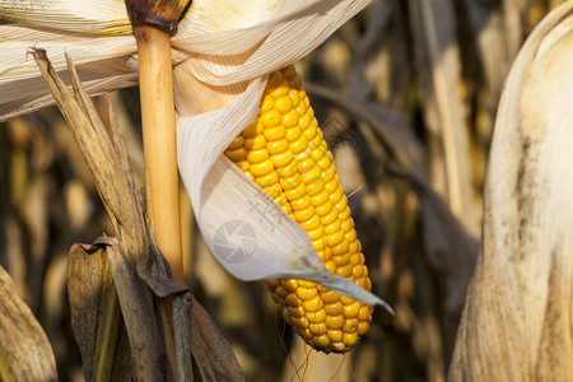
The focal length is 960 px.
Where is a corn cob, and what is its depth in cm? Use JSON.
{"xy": [310, 205], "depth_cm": 55.6}
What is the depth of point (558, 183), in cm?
56.5
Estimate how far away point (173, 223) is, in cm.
53.1
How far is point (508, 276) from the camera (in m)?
0.57
